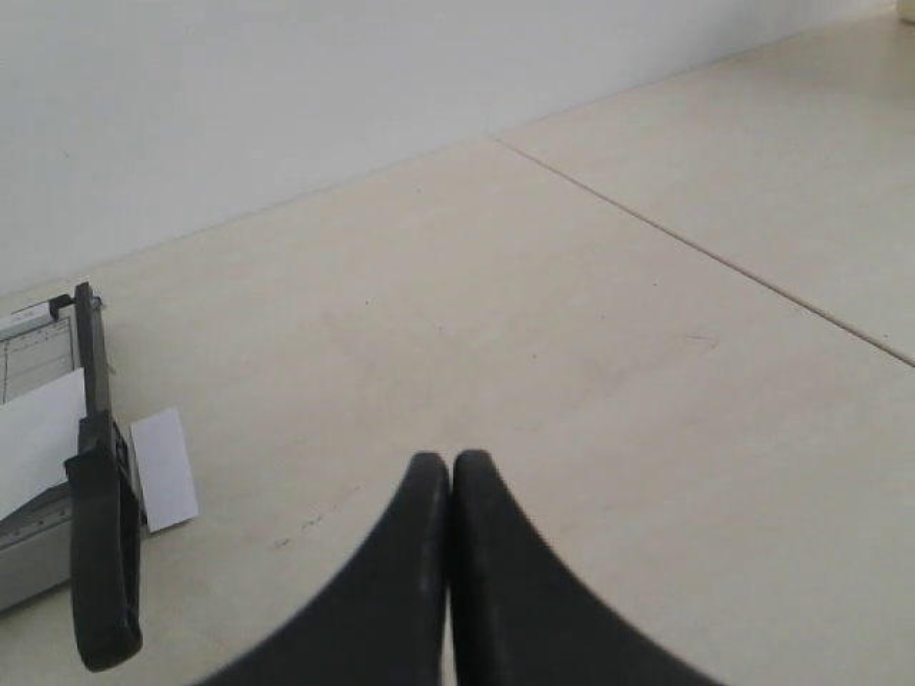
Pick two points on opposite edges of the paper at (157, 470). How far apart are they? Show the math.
Real span ≈ 2.7 cm
Edge pixels: (141, 474), (188, 464)
Span in the image = √((188 − 141)² + (474 − 464)²) = 48 px
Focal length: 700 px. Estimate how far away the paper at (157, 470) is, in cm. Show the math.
Depth = focal length × real span / span in the image = 700 × 2.7 / 48 = 39.4 cm
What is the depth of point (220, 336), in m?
0.510
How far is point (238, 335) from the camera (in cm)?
50.8
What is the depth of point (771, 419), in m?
0.365
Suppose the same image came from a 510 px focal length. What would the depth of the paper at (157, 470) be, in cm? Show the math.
Depth = focal length × real span / span in the image = 510 × 2.7 / 48 = 28.7 cm
